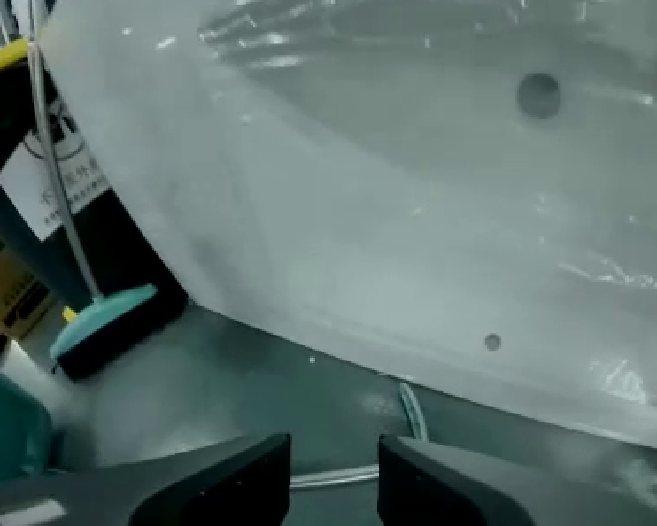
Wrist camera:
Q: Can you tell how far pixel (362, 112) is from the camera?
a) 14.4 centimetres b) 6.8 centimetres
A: a
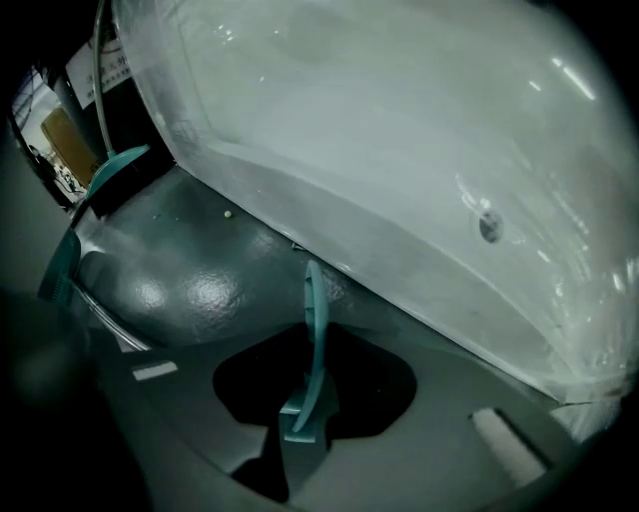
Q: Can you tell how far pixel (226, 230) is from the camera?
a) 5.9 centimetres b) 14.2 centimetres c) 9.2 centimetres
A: b
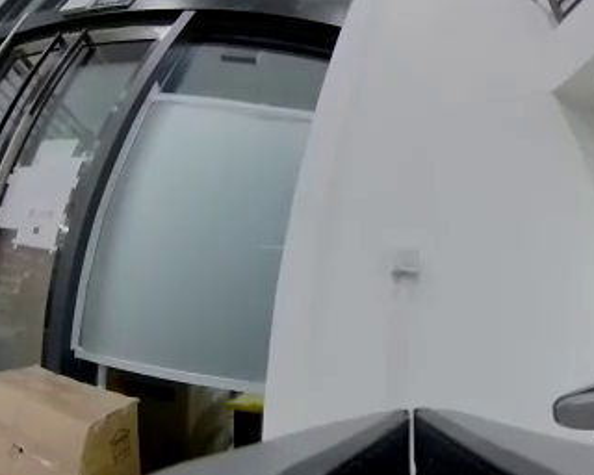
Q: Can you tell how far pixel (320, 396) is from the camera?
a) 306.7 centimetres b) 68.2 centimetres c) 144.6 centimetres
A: b
